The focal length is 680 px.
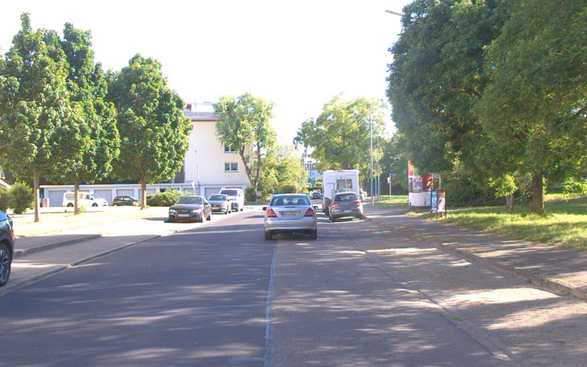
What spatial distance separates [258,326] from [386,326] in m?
1.51

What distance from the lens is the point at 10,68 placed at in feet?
99.5

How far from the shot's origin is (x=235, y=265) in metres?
14.6

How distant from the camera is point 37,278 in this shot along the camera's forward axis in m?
13.3

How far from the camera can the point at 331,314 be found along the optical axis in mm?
8847

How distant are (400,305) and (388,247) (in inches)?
372

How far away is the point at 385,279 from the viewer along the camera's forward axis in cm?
1220

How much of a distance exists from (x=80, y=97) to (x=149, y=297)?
112 feet

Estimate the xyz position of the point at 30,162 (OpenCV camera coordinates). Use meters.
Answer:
(-11.63, -0.91, 30.01)

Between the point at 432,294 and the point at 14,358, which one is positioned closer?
the point at 14,358

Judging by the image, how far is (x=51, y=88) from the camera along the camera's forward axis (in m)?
31.1

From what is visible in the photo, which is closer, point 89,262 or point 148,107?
point 89,262

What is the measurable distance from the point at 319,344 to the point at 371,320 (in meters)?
1.51

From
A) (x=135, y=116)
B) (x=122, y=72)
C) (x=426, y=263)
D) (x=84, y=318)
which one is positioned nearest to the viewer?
(x=84, y=318)

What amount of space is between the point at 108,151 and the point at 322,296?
111 ft

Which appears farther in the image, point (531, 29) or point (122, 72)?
point (122, 72)

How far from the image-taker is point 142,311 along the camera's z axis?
29.8 ft

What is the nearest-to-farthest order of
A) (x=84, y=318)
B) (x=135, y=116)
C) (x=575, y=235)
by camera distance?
(x=84, y=318), (x=575, y=235), (x=135, y=116)

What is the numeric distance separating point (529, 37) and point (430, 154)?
6352mm

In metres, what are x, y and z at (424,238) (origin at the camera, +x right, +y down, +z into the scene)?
(3.91, 1.56, 20.36)

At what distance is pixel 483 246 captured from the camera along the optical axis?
1652 cm

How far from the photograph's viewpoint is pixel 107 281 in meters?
12.7

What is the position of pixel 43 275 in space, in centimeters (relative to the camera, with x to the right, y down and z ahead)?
(-506, 177, 1372)
